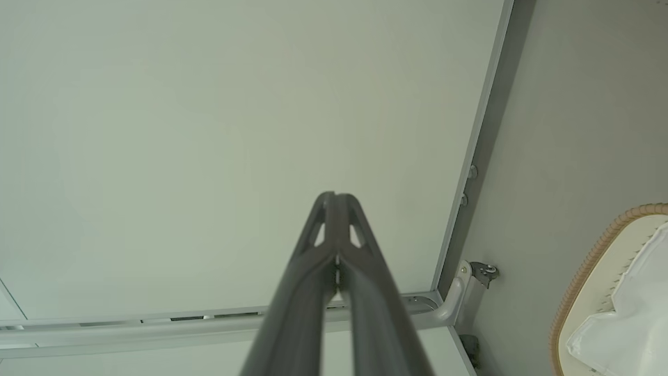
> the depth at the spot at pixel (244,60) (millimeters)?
637 millimeters
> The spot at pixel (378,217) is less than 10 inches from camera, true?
Nope
